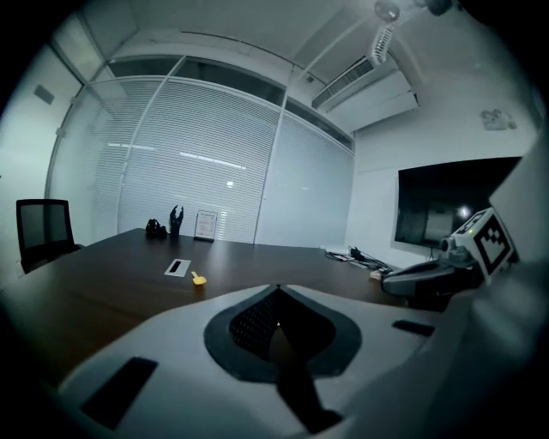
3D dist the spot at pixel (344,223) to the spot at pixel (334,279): 125.8cm
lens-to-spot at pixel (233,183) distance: 110.6cm
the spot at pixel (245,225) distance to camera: 118.7cm
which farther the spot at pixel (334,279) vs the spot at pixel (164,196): The spot at pixel (164,196)
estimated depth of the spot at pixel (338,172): 161.5cm
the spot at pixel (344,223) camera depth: 173.5cm
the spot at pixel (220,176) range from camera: 105.1cm
